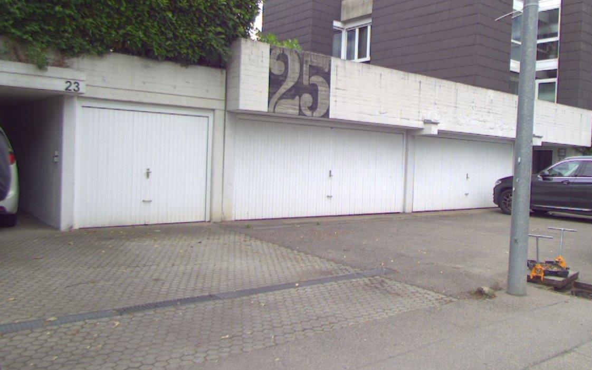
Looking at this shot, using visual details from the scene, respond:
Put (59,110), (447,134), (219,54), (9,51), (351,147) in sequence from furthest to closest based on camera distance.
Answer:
(447,134), (351,147), (219,54), (59,110), (9,51)

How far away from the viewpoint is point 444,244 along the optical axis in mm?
8709

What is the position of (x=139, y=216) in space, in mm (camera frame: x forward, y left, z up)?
(9638, 2821, -539)

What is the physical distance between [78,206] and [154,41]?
299cm

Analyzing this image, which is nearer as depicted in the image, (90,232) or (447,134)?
(90,232)

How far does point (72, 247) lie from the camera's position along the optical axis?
7.42 meters

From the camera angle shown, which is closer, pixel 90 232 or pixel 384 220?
pixel 90 232

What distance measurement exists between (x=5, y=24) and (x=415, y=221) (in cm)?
847

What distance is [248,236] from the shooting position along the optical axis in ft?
29.0

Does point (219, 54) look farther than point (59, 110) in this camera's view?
Yes

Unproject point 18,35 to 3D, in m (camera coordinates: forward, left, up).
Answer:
(8.13, 4.22, 2.19)

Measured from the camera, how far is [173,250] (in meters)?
7.44

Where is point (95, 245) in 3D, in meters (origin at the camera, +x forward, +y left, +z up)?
(7.54, 2.81, -0.82)

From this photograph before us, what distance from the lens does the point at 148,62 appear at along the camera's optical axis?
9414mm

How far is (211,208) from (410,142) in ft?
19.5

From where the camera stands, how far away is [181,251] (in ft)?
24.1

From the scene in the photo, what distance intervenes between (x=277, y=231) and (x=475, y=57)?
12252 millimetres

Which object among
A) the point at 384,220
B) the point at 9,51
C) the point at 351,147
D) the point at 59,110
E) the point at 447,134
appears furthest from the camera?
the point at 447,134

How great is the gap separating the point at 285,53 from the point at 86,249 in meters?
5.44

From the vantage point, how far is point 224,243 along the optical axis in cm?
817

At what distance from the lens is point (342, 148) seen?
12.4 metres

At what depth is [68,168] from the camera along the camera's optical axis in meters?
8.74

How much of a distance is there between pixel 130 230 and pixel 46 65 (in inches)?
109
